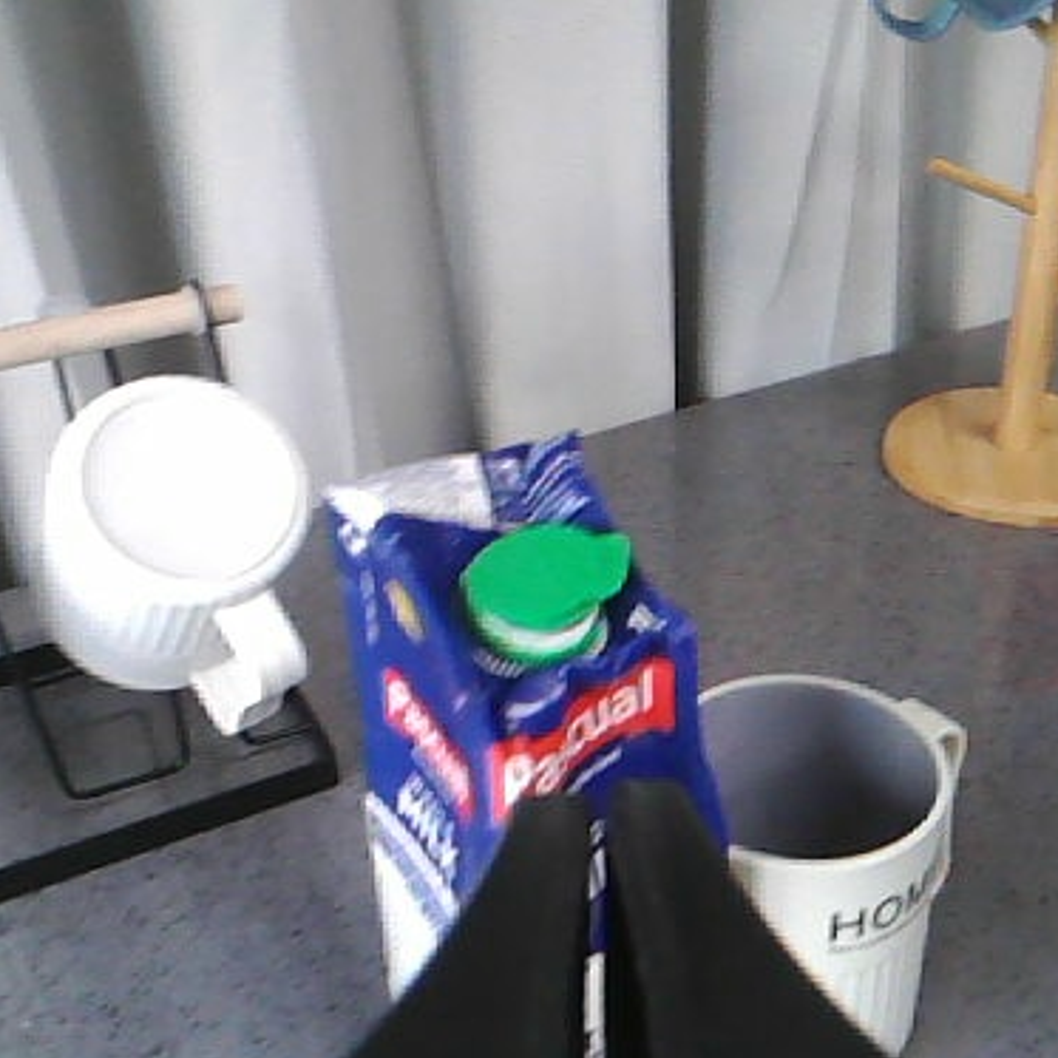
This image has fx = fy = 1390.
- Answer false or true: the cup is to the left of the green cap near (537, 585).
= true
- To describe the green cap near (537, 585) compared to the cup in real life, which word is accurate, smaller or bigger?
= smaller
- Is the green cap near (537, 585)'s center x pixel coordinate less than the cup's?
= no
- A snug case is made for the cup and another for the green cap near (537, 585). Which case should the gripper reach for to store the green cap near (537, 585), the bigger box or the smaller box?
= the smaller box
